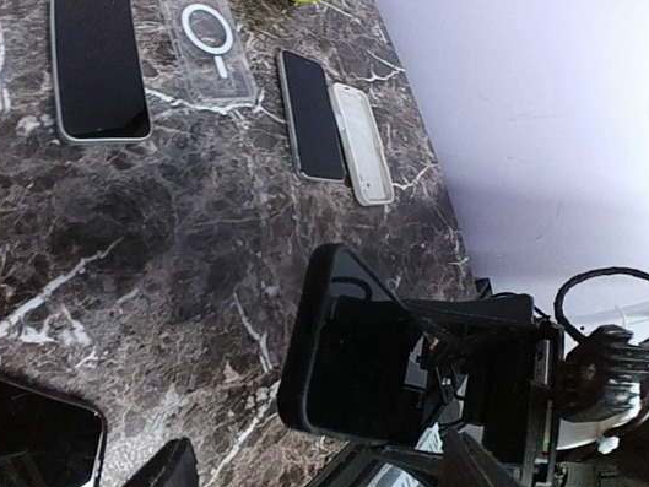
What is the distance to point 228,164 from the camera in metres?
0.337

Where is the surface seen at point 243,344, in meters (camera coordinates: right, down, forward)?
(-0.061, 0.077, 0.310)

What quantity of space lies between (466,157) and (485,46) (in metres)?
0.208

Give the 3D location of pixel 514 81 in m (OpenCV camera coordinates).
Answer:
(0.331, -0.278, 0.643)

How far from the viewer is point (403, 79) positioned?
2.186 ft

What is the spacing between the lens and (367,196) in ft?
1.563

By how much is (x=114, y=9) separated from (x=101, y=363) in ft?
0.856

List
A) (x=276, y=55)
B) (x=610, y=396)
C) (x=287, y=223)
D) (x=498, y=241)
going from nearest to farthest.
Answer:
(x=610, y=396) < (x=287, y=223) < (x=276, y=55) < (x=498, y=241)

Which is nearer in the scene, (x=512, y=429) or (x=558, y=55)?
(x=512, y=429)

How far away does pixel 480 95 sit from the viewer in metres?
0.685

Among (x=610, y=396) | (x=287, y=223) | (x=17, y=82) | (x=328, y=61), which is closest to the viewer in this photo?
(x=610, y=396)

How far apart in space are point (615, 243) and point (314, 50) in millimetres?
573

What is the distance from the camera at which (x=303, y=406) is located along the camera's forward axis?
0.142 metres

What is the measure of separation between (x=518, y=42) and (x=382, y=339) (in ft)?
2.180

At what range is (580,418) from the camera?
15.6 cm

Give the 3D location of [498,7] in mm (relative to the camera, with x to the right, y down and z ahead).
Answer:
(311, -413, 620)

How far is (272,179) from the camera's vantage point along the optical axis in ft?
1.229

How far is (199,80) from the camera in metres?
0.327

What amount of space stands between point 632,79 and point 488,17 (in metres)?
0.273

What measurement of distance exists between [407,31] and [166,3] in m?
0.552

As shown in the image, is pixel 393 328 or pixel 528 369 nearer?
pixel 393 328

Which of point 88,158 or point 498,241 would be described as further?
point 498,241

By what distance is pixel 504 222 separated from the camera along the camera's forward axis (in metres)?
0.716
